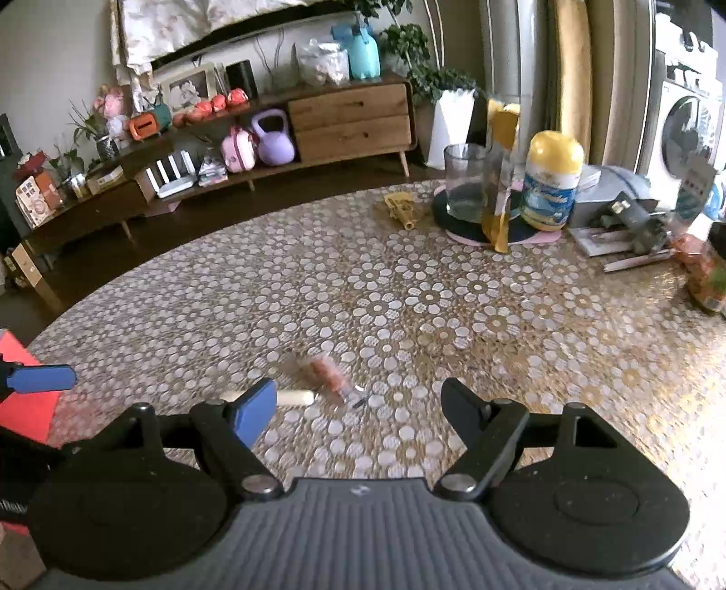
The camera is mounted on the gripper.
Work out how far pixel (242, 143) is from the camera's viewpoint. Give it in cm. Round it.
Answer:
Approximately 137 cm
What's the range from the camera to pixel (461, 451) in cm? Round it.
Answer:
Approximately 21 cm
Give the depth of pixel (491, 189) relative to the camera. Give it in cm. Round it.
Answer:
Approximately 32 cm
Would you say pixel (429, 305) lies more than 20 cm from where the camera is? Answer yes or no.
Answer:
Yes
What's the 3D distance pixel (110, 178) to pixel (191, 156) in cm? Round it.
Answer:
Approximately 49 cm
